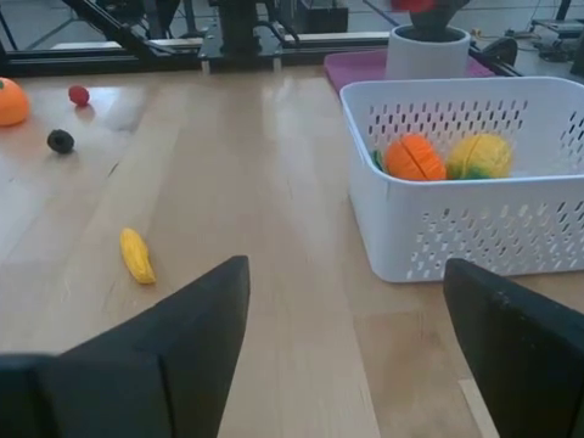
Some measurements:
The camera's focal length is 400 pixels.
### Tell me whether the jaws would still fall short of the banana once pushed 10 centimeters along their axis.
yes

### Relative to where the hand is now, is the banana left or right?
left

